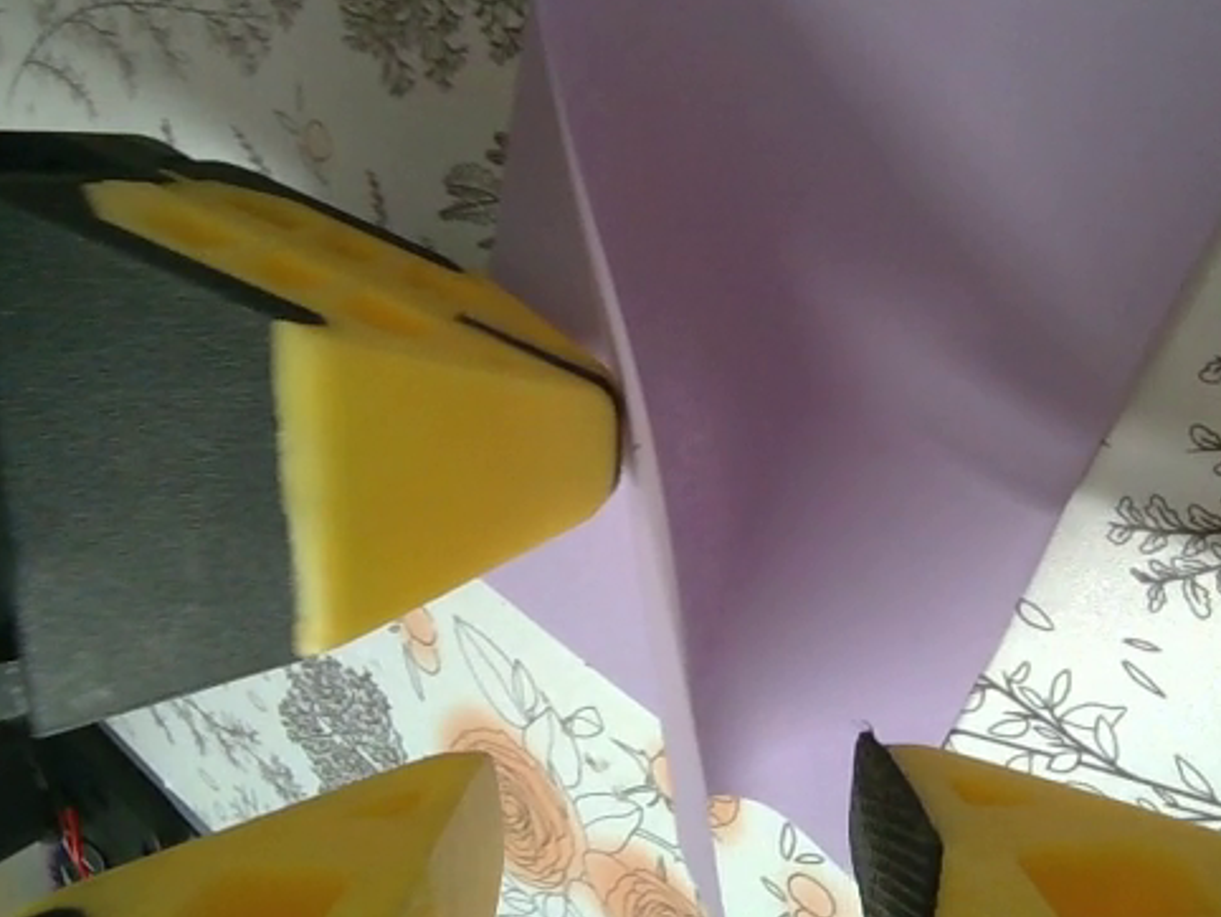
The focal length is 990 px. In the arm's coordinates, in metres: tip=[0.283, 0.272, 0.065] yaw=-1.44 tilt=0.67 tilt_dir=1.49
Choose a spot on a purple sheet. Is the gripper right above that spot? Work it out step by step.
Purple sheet: pixel (923, 79)
Spot straight below the gripper: (921, 583)
Offset right in the picture ~ -0.004 m
Offset up in the picture ~ 0.064 m
Picture right, in the arm's axes = (cos(yaw), sin(yaw)) = (cos(-1.44), sin(-1.44)) = (0.130, -0.991)
Picture up, in the arm's axes = (-sin(yaw), cos(yaw)) = (0.991, 0.130)
Move = offset right * picture right + offset up * picture up = -0.004 * (0.130, -0.991) + 0.064 * (0.991, 0.130) = (0.063, 0.012) m
Target = tip + move = (0.283, 0.272) + (0.063, 0.012) = (0.346, 0.284) m
Distance to move = sqrt(0.063**2 + 0.012**2) = 0.064 m
Lined up (within 0.02 m)? 0.064 >= 0.02, so no
